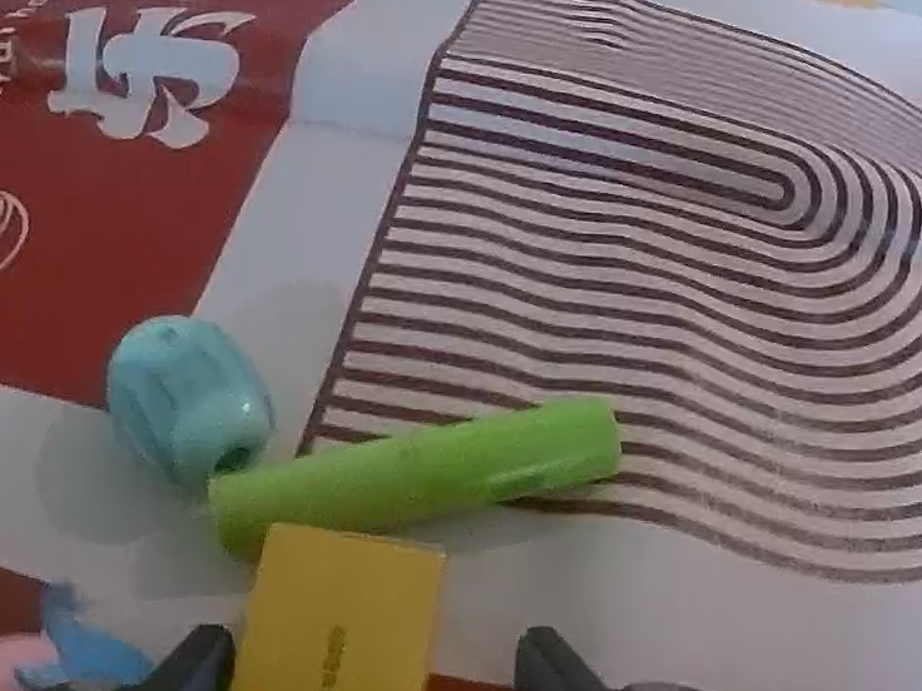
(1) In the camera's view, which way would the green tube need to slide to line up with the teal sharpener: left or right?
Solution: left
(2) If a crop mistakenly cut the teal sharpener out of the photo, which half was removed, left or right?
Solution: left
